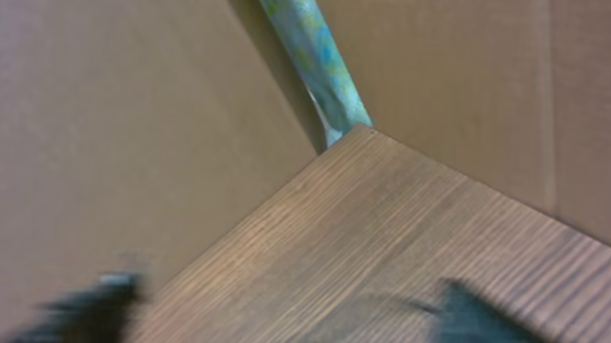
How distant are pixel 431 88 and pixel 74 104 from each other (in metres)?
0.302

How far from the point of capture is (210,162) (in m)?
0.383

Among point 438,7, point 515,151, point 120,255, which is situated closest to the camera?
point 438,7

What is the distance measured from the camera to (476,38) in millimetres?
221

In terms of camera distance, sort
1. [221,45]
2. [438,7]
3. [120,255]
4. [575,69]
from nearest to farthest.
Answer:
[575,69] → [438,7] → [221,45] → [120,255]

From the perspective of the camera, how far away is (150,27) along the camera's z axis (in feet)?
0.989

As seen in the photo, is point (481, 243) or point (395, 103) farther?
point (395, 103)

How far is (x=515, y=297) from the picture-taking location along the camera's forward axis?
0.257 meters

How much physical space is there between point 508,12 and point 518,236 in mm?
174

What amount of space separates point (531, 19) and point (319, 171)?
0.923 feet

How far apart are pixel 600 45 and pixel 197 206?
35.8 cm

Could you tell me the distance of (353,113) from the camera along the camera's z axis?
0.462 metres

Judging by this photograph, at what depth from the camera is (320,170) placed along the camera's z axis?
1.433ft

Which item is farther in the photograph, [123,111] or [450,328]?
[123,111]

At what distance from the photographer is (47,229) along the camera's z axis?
0.323 m

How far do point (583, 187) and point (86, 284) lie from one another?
443mm

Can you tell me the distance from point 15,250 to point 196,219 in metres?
0.168

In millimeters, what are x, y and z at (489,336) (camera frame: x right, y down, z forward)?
(35, 32, 70)

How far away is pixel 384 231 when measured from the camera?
1.115ft

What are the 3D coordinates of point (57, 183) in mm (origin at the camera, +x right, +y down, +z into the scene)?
(-225, 11, 312)

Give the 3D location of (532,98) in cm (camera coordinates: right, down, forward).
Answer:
(13.8, -4.5, 21.9)

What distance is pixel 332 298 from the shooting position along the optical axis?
1.039 ft

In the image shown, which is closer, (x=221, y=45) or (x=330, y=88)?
(x=221, y=45)
